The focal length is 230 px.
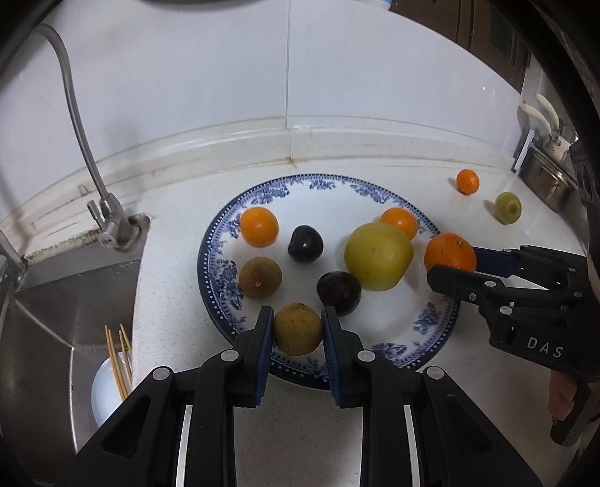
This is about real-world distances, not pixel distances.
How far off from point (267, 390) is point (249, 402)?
0.061 metres

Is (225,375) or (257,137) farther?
(257,137)

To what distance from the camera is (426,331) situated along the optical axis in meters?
0.135

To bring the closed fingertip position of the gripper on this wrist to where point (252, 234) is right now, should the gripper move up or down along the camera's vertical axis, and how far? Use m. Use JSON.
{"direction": "up", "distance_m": 0.050}

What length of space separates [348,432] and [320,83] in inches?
13.71

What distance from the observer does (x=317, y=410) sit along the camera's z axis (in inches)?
4.41

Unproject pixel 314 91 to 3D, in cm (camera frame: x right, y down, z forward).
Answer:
(2.3, -20.9, 24.2)

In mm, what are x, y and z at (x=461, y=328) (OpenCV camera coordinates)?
(132, 60, 145)

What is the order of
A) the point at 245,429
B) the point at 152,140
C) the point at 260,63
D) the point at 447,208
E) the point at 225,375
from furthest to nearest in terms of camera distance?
1. the point at 447,208
2. the point at 152,140
3. the point at 260,63
4. the point at 245,429
5. the point at 225,375

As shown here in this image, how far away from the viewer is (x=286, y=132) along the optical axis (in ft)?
0.881

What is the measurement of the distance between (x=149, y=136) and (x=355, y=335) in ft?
1.003

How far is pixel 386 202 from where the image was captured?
0.754 feet

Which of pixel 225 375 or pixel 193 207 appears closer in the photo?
pixel 225 375

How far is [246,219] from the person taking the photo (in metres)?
0.177

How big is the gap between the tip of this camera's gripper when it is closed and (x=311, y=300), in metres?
0.029

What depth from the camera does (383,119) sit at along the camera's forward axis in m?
0.294

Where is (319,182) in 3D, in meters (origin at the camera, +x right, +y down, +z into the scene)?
(0.024, -0.079, 0.245)

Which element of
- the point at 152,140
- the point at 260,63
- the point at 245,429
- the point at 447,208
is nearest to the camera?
the point at 245,429

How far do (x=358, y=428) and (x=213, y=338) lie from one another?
109mm

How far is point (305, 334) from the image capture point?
0.104 metres

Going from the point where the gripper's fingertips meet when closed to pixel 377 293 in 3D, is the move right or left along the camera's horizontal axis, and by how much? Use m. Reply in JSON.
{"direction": "right", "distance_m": 0.059}

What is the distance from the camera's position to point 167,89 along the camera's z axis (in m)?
0.184

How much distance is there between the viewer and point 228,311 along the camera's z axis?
5.48 inches

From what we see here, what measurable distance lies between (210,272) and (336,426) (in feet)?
0.435

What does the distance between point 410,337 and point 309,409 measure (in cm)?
7.9

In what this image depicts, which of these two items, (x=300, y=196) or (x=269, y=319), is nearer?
(x=269, y=319)

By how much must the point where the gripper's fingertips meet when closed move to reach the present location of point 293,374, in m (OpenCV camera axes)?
(-0.002, 0.031, -0.016)
